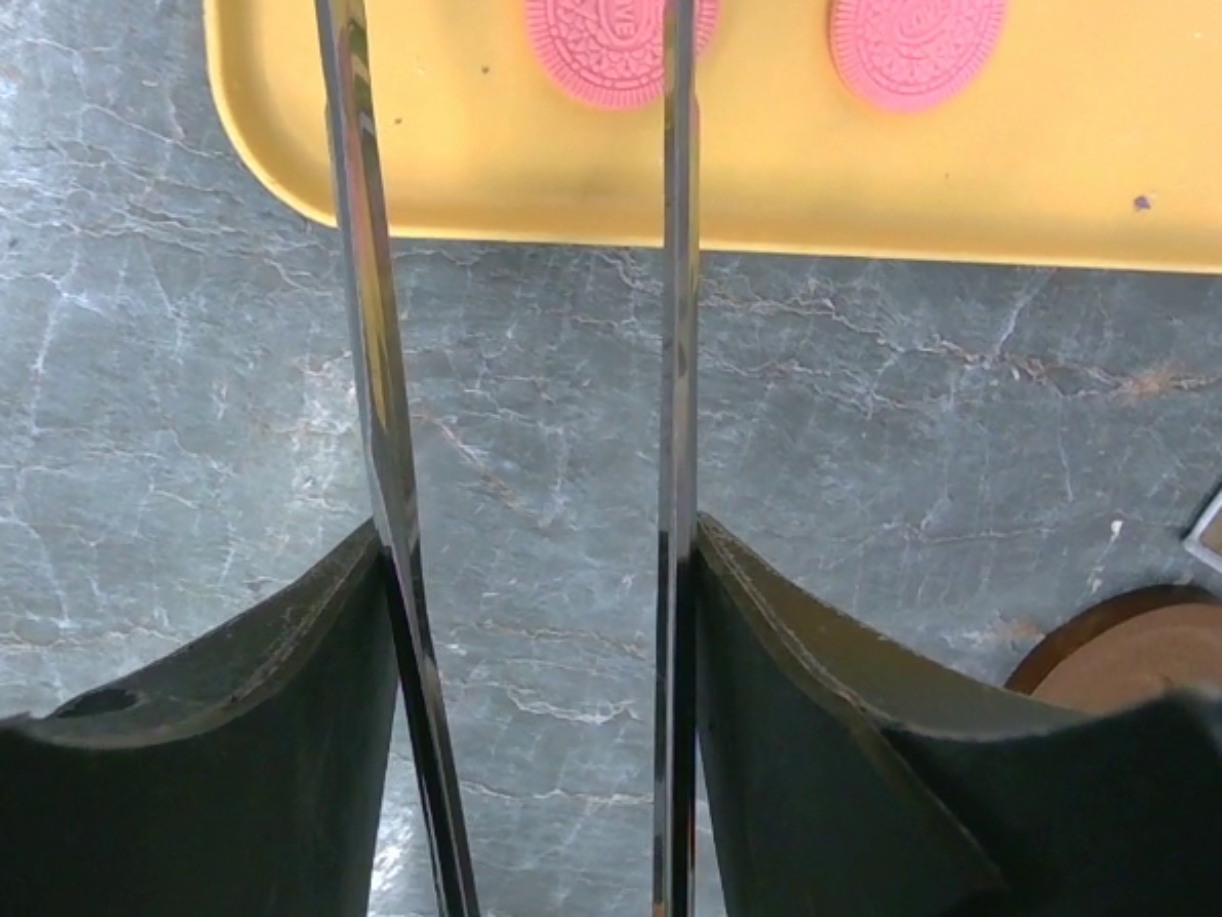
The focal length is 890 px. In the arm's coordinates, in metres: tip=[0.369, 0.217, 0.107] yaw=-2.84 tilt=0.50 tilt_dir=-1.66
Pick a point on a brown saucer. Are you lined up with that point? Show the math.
Brown saucer: at (1163, 639)
Going straight down, the gripper lands at: (472, 349)
Gap right in the image ≈ 0.251 m
Gap up in the image ≈ -0.132 m
Image right, in the arm's axes = (cos(yaw), sin(yaw)) = (cos(-2.84), sin(-2.84)) = (-0.955, -0.297)
Image up, in the arm's axes = (-sin(yaw), cos(yaw)) = (0.297, -0.955)
Move = gap right × image right + gap up × image up = 0.251 × (-0.955, -0.297) + (-0.132) × (0.297, -0.955) = (-0.279, 0.052) m
Target = tip + move = (0.369, 0.217) + (-0.279, 0.052) = (0.090, 0.269) m
Distance to move = √((-0.279)² + 0.052²) = 0.284 m
Lined up (within 0.02 m)? 0.284 ≥ 0.02, so no
